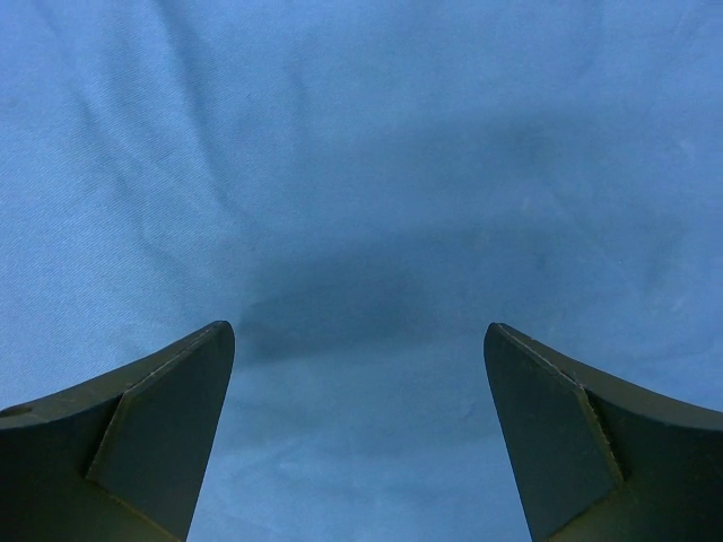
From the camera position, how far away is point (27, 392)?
0.205 m

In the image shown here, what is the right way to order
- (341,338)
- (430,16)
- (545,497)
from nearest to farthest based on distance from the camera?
(545,497) < (430,16) < (341,338)

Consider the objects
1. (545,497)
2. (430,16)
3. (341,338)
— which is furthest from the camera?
(341,338)

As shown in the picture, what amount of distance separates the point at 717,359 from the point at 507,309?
0.106 meters

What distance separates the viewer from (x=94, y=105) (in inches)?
7.04

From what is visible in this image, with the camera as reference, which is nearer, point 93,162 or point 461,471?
point 93,162

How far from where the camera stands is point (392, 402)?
0.209 m

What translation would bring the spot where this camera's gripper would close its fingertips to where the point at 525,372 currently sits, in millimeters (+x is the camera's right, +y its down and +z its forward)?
(44, 7, -40)

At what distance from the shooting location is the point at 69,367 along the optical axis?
203 mm

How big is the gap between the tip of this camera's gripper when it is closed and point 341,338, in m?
0.054

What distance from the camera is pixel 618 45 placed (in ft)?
0.584

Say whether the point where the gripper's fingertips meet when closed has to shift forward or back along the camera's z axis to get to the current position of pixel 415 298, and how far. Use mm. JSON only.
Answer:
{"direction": "forward", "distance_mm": 49}

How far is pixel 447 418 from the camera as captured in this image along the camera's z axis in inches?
8.32

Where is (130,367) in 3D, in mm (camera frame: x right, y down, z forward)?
(-52, 23, 101)

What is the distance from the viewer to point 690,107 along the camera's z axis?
183mm

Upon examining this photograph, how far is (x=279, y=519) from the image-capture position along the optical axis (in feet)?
0.730

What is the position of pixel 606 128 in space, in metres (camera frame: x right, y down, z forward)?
(0.103, -0.059, 0.185)

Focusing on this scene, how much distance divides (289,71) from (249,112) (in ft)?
0.076

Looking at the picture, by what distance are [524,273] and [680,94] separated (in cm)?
9.7

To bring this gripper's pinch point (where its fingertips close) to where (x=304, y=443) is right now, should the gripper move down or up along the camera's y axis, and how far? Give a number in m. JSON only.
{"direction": "down", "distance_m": 0.065}

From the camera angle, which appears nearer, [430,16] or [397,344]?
[430,16]

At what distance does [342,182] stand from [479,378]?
0.360 feet

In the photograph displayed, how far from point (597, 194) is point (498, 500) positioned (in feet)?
0.510

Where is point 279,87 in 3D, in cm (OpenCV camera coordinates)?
(-3.2, -7.4, 17.9)

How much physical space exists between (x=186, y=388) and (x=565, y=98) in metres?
0.178

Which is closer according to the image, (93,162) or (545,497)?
(545,497)

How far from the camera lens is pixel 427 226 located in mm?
192
